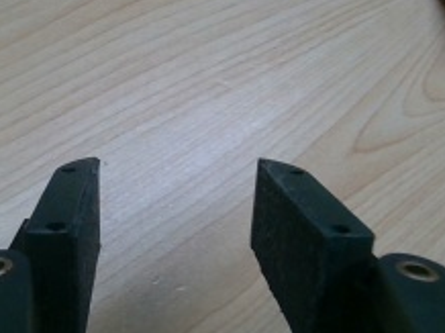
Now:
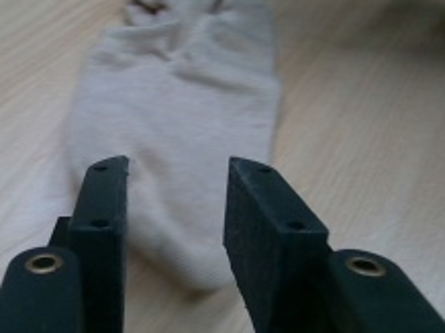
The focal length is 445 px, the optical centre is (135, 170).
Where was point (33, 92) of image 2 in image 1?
[374, 25]
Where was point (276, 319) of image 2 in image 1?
on the gripper
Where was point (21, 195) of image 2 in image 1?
[379, 107]
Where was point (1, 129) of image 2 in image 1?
[350, 50]
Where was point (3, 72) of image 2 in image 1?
[343, 3]
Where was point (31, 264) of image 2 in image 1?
on the gripper
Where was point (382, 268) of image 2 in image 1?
on the gripper
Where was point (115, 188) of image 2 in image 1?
on the gripper
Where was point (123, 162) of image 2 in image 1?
on the gripper
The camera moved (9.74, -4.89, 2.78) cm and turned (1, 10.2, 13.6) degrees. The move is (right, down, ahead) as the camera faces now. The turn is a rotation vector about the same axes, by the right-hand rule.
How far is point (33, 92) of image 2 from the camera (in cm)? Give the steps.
Match in image 1: (374, 25)
Lens distortion: small
Corrected for the turn = (374, 25) rotated by (-1, -10.2, -13.6) degrees = (244, 4)
Shift in x = 244 - 33 = 211 px
Pixels from centre = 244 - 135 = 109 px
Depth = (focal length * move right - pixels from centre * move ahead) / shift = (445 * 9.74 - 109 * 2.78) / 211 = (4334.3 - 303.02) / 211 = 4031.28 / 211 = 19.1 cm
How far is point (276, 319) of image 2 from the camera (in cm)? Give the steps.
Match in image 1: it moves with the camera, so can't triangulate
Estimated depth ~ 7.8 cm
